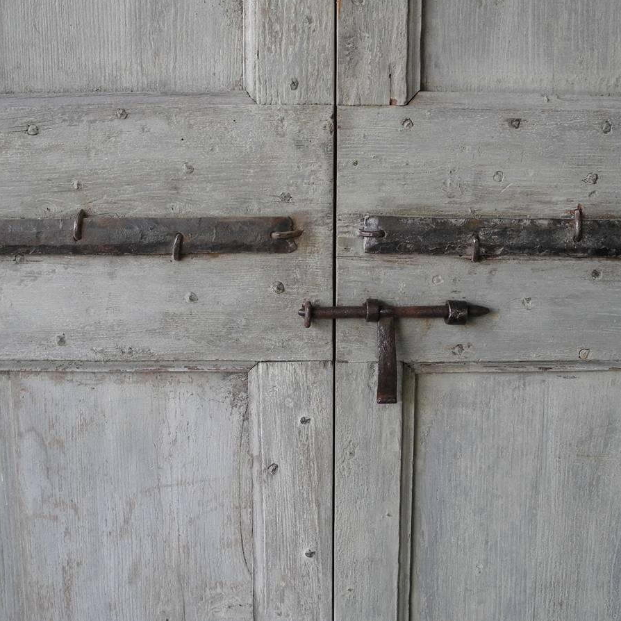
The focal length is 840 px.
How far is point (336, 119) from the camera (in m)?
0.835
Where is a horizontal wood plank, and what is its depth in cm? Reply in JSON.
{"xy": [96, 159], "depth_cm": 83.9}
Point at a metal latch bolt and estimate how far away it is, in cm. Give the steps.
Position in the image: (387, 330)
Edges: (306, 324), (490, 310)
Size in pixels = sqrt((490 - 306)**2 + (324 - 310)**2) = 185 px
Real size ~ 18.3 cm
Distance from the camera = focal length * real size / size in pixels = 840 * 18.3 / 185 = 83.1 cm
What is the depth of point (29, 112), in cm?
83.2
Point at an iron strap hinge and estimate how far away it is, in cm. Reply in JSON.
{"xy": [71, 236], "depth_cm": 83.2}
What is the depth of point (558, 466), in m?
0.904
